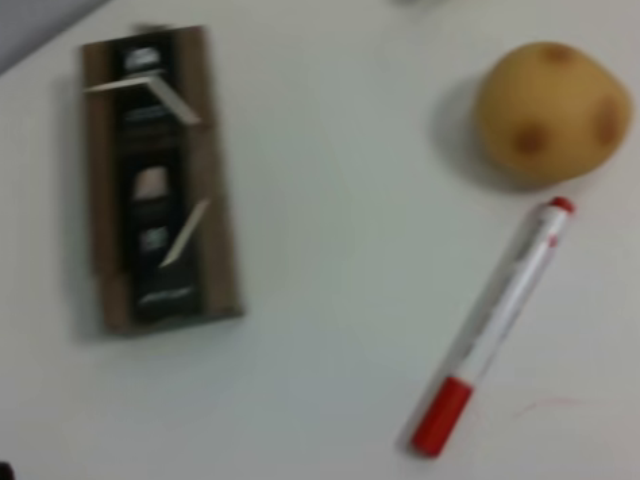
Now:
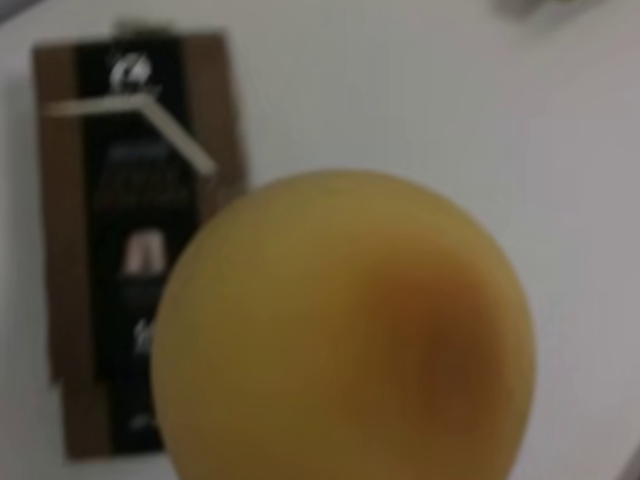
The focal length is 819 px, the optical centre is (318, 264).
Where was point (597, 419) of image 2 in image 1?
[451, 268]
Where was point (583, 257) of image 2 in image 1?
[433, 166]
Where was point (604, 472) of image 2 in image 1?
[458, 301]
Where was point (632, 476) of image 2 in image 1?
[477, 300]
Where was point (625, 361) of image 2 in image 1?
[466, 229]
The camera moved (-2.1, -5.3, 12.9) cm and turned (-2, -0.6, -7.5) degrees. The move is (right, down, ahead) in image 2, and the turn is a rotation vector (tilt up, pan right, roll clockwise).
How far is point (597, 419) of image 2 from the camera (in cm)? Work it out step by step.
Same point in image 1: (451, 268)
Lens distortion: small
Without the rotation = (451, 268) rotated by (2, 0.6, 7.5) degrees = (460, 257)
Shift in y = 257 − 419 = -162 px
Pixels from centre = 257 − 264 = -7 px
Depth = (focal length × move down − pixels from centre × move ahead) ÷ shift = (819 × (-5.3) − (-7) × 12.9) ÷ (-162) = (-4340.7 − (-90.3)) ÷ (-162) = -4250.4 ÷ (-162) = 26.2 cm
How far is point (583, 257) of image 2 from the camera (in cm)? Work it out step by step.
Same point in image 1: (433, 166)
Lens distortion: small
Without the rotation = (433, 166) rotated by (2, 0.6, 7.5) degrees = (456, 153)
Shift in x = 456 − 583 = -127 px
Pixels from centre = 456 − 318 = 138 px
Depth = (focal length × move right − pixels from centre × move ahead) ÷ shift = (819 × (-2.1) − 138 × 12.9) ÷ (-127) = (-1719.9 − 1780.2) ÷ (-127) = -3500.1 ÷ (-127) = 27.6 cm
